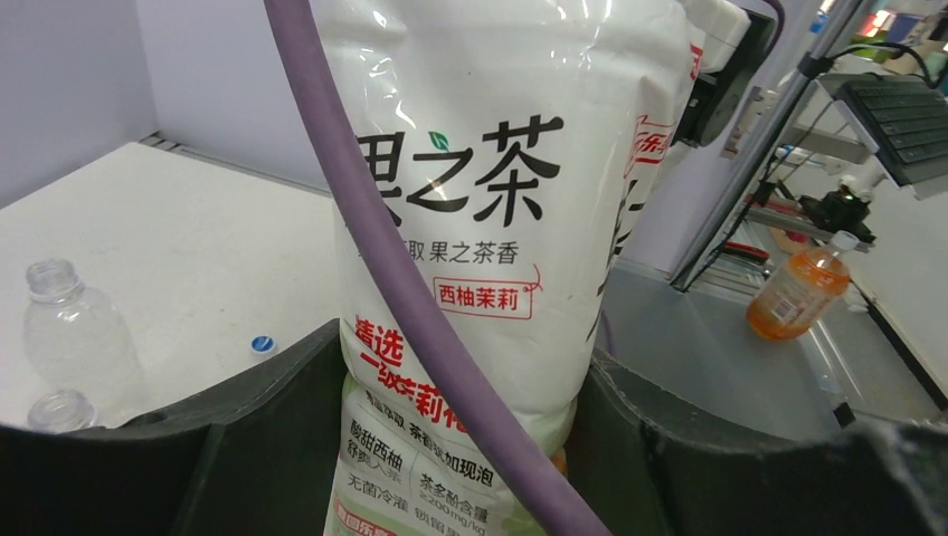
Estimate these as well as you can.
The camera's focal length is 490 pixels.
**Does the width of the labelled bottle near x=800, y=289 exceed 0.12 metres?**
No

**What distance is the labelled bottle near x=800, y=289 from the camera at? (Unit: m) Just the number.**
0.763

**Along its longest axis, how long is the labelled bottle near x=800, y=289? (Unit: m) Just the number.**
0.208

